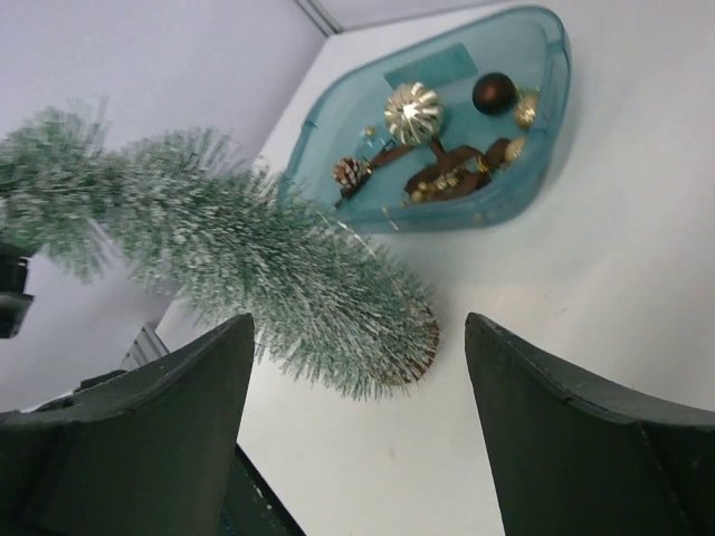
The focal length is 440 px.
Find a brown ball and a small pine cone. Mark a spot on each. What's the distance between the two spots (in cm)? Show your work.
Brown ball: pixel (495, 89), depth ≈ 48.7 cm
Small pine cone: pixel (351, 172), depth ≈ 60.8 cm
Difference across the image ≈ 17.8 cm
Depth difference = 60.8 − 48.7 = 12.1 cm
Distance = √(difference across the image² + depth difference²) = √(17.8² + 12.1²) = 21.5 cm
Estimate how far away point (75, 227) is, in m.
0.20
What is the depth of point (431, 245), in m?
0.50
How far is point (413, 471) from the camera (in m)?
0.41
